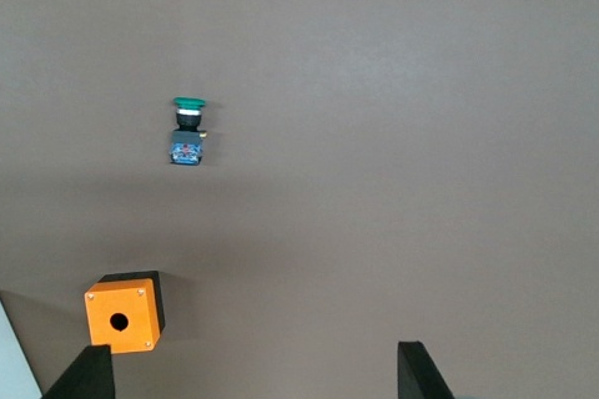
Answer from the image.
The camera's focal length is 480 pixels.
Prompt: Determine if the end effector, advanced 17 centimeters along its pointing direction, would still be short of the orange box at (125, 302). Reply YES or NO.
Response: YES.

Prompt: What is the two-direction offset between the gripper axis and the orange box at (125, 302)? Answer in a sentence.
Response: You'd move 17.5 centimeters left and 13.6 centimeters down.

